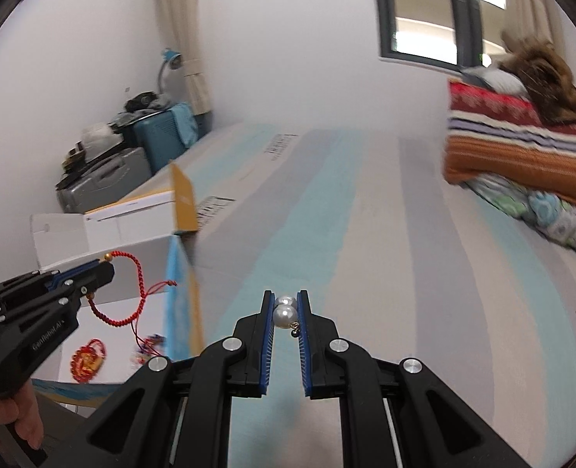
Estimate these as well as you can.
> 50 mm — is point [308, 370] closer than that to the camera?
No.
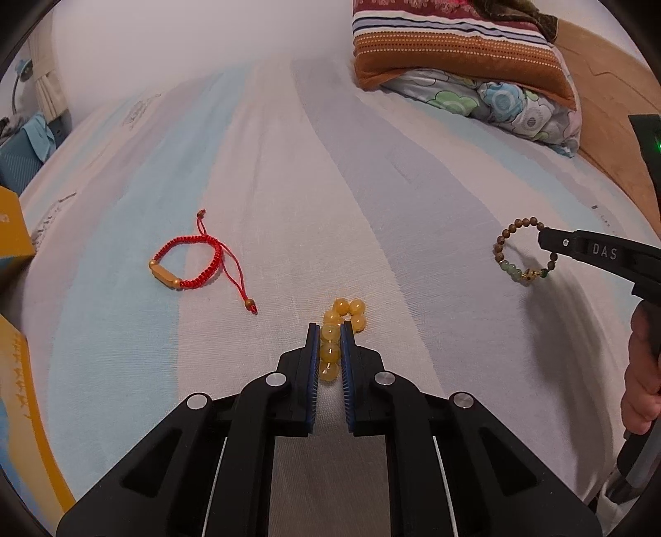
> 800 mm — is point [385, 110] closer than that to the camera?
Yes.
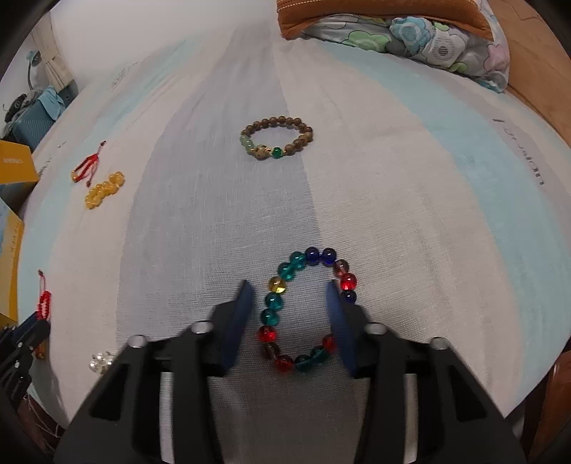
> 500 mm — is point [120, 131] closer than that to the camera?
Yes.
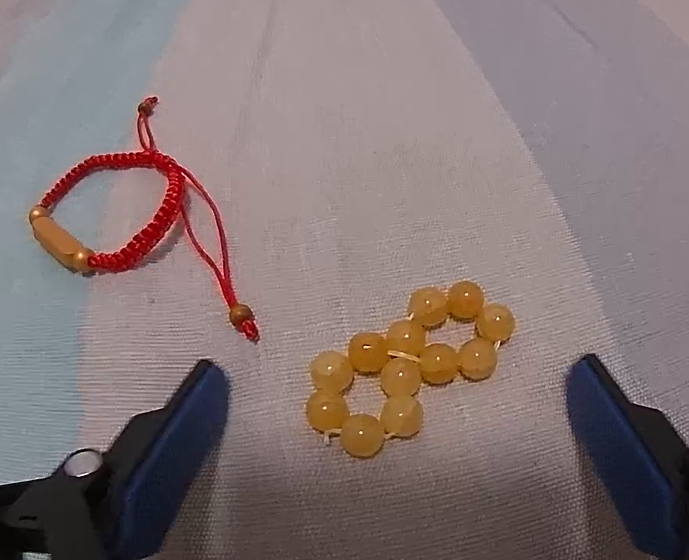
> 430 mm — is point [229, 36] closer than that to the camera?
Yes.
